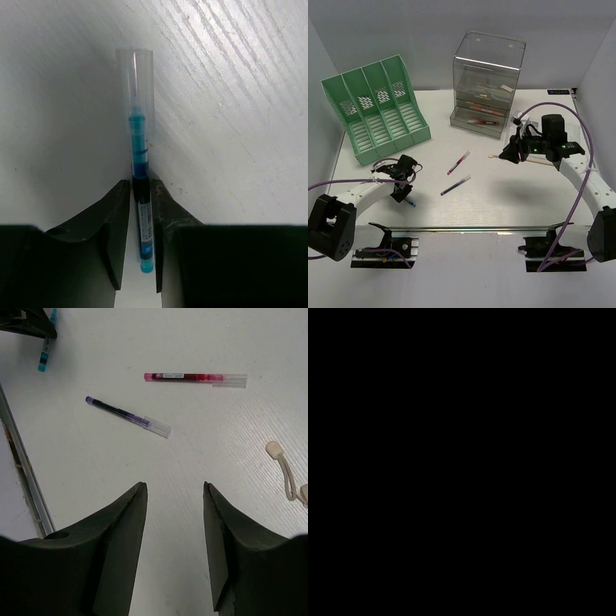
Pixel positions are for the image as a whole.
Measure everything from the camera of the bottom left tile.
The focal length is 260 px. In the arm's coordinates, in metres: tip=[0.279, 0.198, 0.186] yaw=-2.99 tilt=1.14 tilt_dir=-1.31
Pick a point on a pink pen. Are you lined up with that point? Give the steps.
Pink pen: at (195, 378)
Going straight down, the gripper lands at: (213, 508)
Offset right in the picture ≈ -0.019 m
Offset up in the picture ≈ 0.170 m
Picture right, in the arm's axes = (cos(yaw), sin(yaw)) = (cos(-2.99), sin(-2.99)) = (-0.989, -0.151)
Picture up, in the arm's axes = (-sin(yaw), cos(yaw)) = (0.151, -0.989)
Move = offset right · picture right + offset up · picture up = -0.019 · (-0.989, -0.151) + 0.170 · (0.151, -0.989) = (0.044, -0.165) m
Target = tip + move = (0.279, 0.198) + (0.044, -0.165) = (0.323, 0.033) m
Length of the move = √(0.044² + (-0.165)²) = 0.171 m
Lined up (within 0.02 m)? 0.171 ≥ 0.02, so no
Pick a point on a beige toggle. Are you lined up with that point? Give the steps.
Beige toggle: at (274, 450)
Going straight down, the gripper lands at: (213, 508)
Offset right in the picture ≈ 0.074 m
Offset up in the picture ≈ 0.066 m
Picture right, in the arm's axes = (cos(yaw), sin(yaw)) = (cos(-2.99), sin(-2.99)) = (-0.989, -0.151)
Picture up, in the arm's axes = (-sin(yaw), cos(yaw)) = (0.151, -0.989)
Move = offset right · picture right + offset up · picture up = 0.074 · (-0.989, -0.151) + 0.066 · (0.151, -0.989) = (-0.063, -0.076) m
Target = tip + move = (0.279, 0.198) + (-0.063, -0.076) = (0.216, 0.122) m
Length of the move = √((-0.063)² + (-0.076)²) = 0.099 m
Lined up (within 0.02 m)? 0.099 ≥ 0.02, so no
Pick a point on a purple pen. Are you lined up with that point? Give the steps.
Purple pen: at (127, 417)
Going straight down, the gripper lands at: (213, 508)
Offset right in the picture ≈ -0.116 m
Offset up in the picture ≈ 0.124 m
Picture right, in the arm's axes = (cos(yaw), sin(yaw)) = (cos(-2.99), sin(-2.99)) = (-0.989, -0.151)
Picture up, in the arm's axes = (-sin(yaw), cos(yaw)) = (0.151, -0.989)
Move = offset right · picture right + offset up · picture up = -0.116 · (-0.989, -0.151) + 0.124 · (0.151, -0.989) = (0.133, -0.105) m
Target = tip + move = (0.279, 0.198) + (0.133, -0.105) = (0.412, 0.093) m
Length of the move = √(0.133² + (-0.105)²) = 0.169 m
Lined up (within 0.02 m)? 0.169 ≥ 0.02, so no
